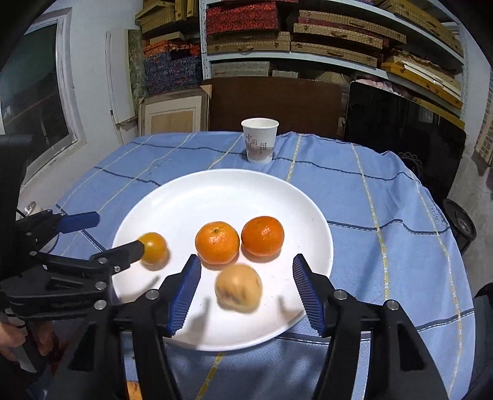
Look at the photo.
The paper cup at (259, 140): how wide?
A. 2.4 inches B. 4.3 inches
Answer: A
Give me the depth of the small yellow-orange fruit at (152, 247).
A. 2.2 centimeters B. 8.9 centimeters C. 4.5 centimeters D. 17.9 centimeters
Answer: D
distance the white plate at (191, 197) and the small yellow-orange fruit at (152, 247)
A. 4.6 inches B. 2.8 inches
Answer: A
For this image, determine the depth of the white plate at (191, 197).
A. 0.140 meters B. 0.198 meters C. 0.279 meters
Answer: C
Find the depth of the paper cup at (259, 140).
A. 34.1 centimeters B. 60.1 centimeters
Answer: A
